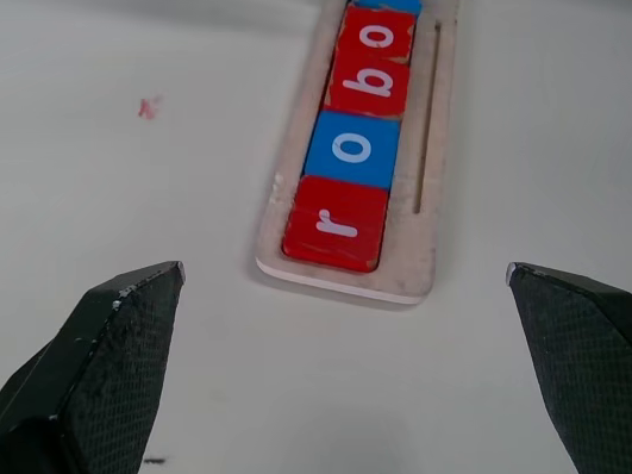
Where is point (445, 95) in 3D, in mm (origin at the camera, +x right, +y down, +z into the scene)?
(52, -57, 192)

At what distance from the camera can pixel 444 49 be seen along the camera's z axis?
0.670ft

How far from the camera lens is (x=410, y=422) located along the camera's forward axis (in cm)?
13.6

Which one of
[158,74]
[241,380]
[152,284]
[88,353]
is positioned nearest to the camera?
[88,353]

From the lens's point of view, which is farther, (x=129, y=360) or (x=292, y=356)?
(x=292, y=356)

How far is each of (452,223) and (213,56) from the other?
0.119 metres

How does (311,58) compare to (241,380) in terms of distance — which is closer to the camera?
(241,380)

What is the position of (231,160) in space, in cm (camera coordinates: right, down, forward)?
(-3.1, -2.8, 17.3)

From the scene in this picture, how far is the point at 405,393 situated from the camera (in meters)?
0.140

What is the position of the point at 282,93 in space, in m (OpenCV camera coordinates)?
(-0.013, -0.058, 0.189)

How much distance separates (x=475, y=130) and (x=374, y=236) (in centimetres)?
6.8

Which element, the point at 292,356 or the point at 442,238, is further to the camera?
the point at 442,238

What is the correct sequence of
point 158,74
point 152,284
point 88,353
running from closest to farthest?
point 88,353 < point 152,284 < point 158,74

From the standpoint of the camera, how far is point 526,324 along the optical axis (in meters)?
0.095

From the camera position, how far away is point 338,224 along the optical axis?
6.21 inches

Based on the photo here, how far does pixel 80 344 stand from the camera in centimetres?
6.4

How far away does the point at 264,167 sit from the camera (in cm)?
17.2

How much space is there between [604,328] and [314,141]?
0.398ft

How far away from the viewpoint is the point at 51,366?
0.061 m

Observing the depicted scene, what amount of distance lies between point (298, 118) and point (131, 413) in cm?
13.4

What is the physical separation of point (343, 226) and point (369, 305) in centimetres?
2.7

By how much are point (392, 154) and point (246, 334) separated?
0.270 feet

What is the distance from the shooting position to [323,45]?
0.662 feet
